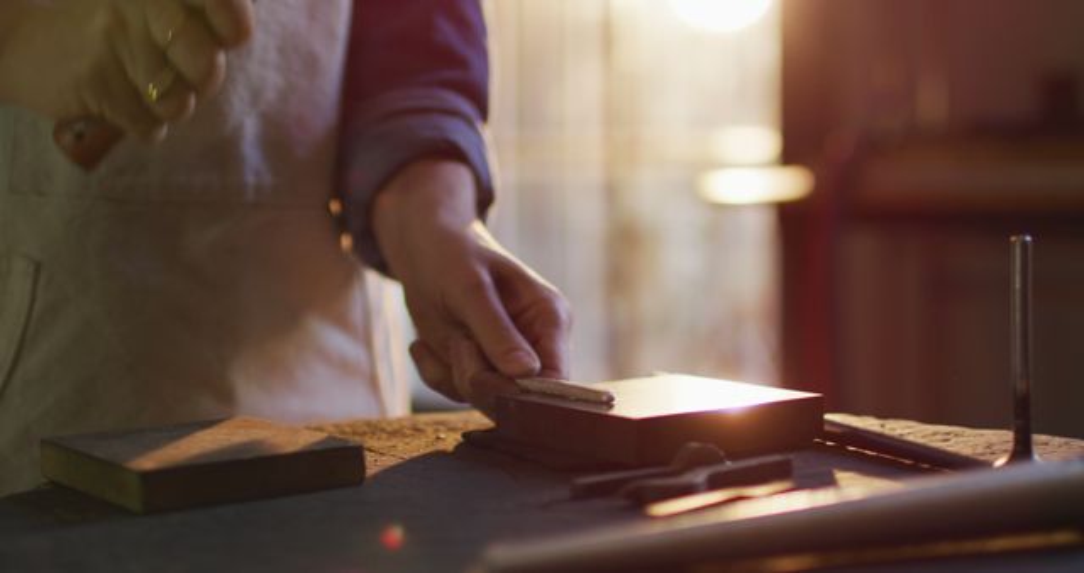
| nearer to lens (the wooden block at (664, 419) / the surface at (407, 126)) | the wooden block at (664, 419) |
| which nearer the surface at (9, 119) or the surface at (122, 80) | the surface at (122, 80) |
| estimated 3D distance, the small hand tool at (1020, 350) to the surface at (9, 119) | 0.8 m |
| the small hand tool at (1020, 350) distance from lens | 1.2 m |
